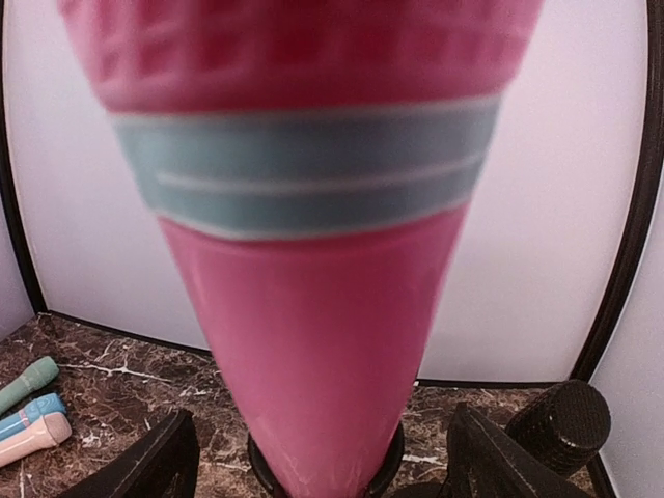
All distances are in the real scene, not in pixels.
[INFO] point-to-point distance pixel (44, 82)–pixel (88, 136): 17.6cm
[INFO] depth to pixel (574, 408): 11.2cm
[INFO] closest to lens, pixel (187, 299) or pixel (457, 485): pixel (457, 485)
[INFO] depth of pixel (44, 82): 48.4cm
